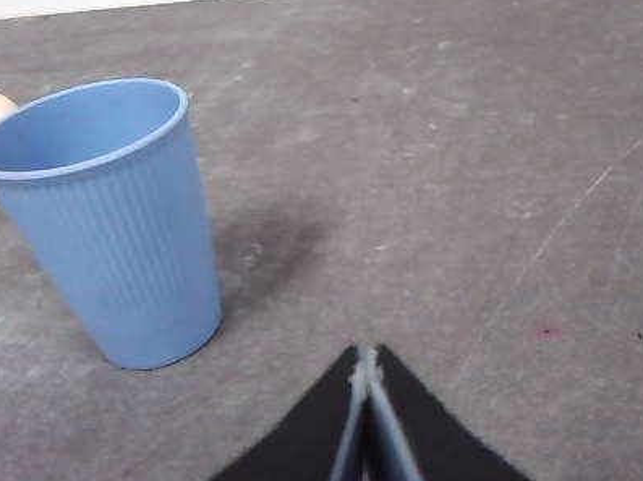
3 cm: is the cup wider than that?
Yes.
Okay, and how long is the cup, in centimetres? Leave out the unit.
12.1
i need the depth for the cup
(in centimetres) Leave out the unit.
25.7
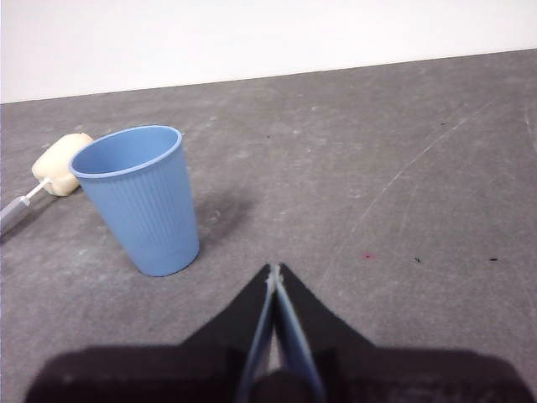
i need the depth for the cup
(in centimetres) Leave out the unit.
25.6
